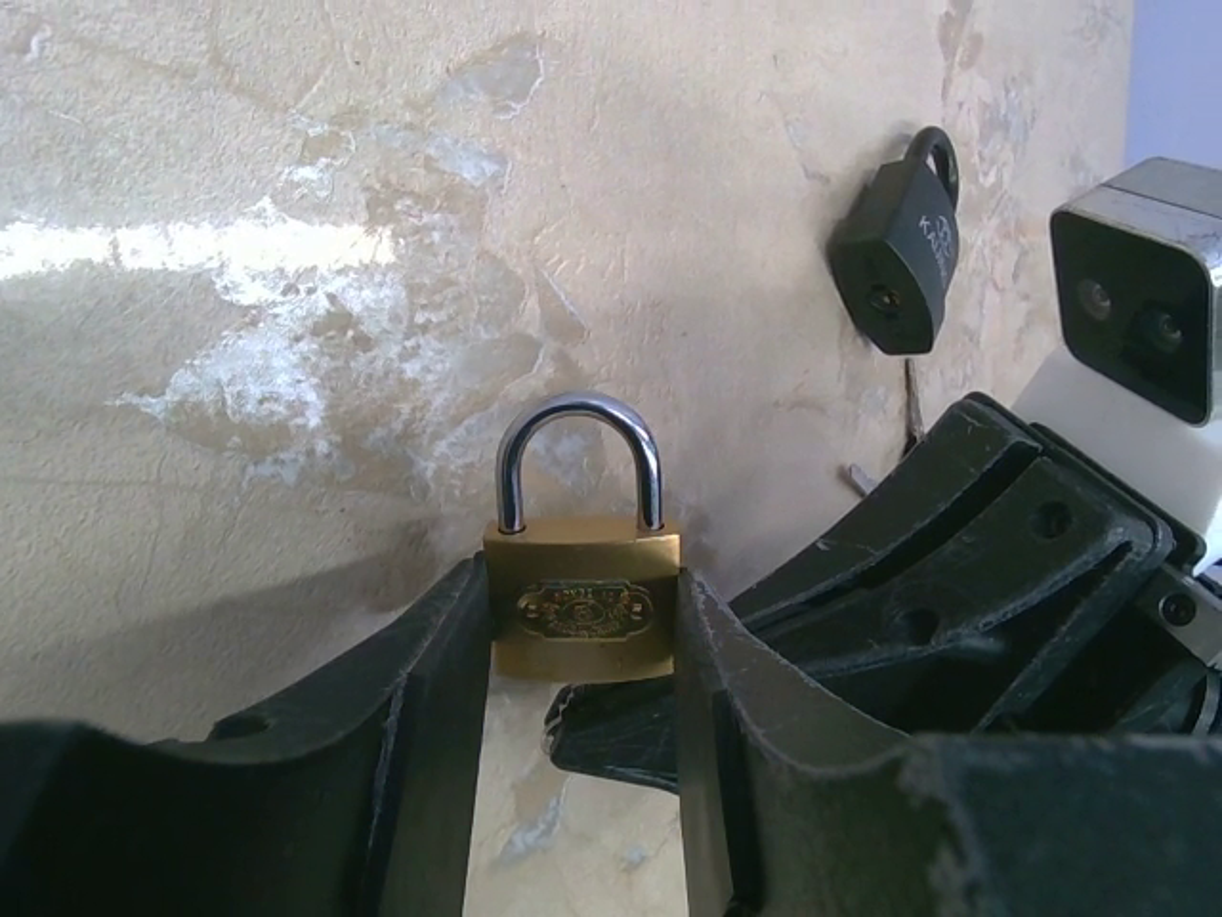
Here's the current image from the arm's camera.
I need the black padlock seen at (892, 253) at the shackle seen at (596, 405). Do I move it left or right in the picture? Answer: left
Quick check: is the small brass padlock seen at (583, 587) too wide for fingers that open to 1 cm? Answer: yes
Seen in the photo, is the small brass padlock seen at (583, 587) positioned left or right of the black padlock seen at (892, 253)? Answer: left
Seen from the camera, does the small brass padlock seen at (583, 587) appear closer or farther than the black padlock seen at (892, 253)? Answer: closer
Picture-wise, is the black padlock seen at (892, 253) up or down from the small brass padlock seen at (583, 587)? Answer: up
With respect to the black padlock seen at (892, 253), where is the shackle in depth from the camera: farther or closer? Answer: closer
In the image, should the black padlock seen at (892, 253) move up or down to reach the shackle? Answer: down
